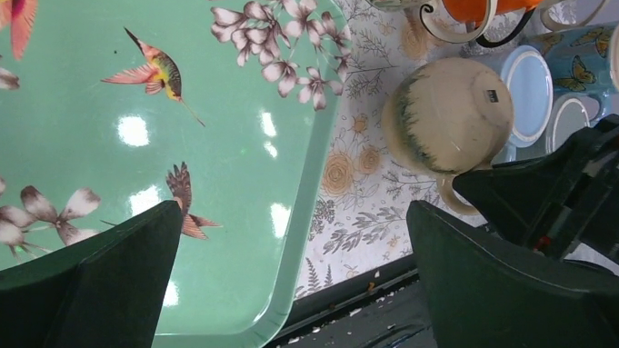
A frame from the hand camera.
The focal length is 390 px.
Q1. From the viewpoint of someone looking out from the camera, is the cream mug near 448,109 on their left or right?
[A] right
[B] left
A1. A

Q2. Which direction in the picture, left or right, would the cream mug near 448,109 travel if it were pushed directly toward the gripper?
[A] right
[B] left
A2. B

